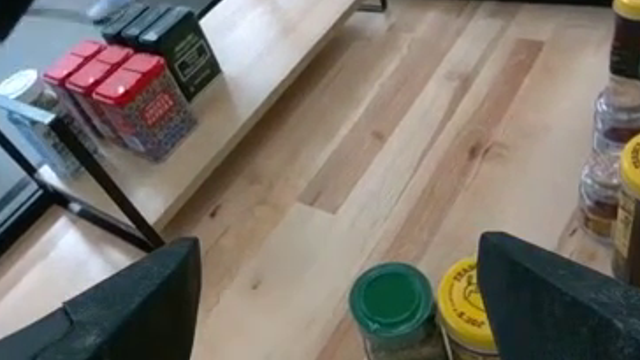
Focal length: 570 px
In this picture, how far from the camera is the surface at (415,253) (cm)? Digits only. 44.8
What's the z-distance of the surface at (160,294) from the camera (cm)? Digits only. 8.1
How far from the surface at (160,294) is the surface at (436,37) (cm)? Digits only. 59.1
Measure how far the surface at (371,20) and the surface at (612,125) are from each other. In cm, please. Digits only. 33.6
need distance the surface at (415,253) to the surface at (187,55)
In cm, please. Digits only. 30.3
